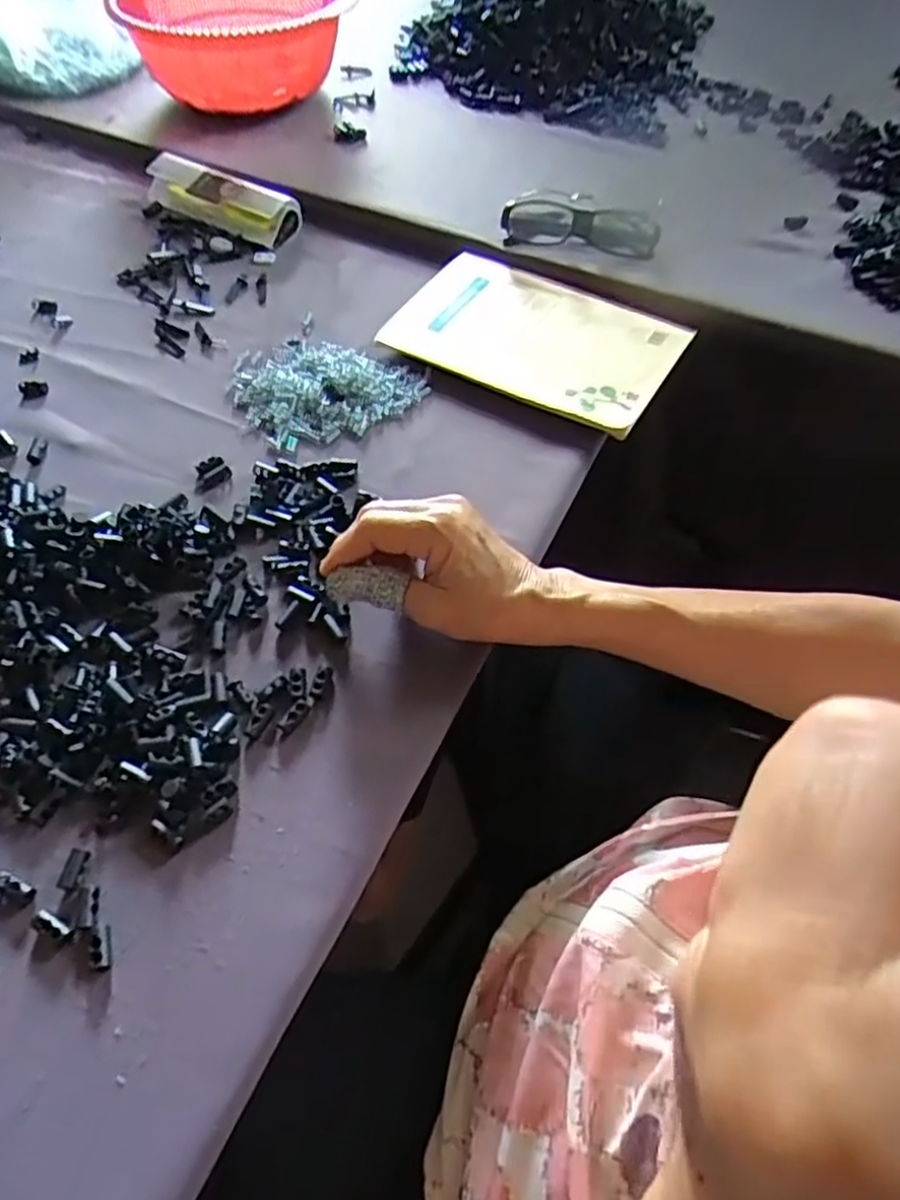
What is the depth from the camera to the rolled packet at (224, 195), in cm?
64.2
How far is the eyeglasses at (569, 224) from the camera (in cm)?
58.8
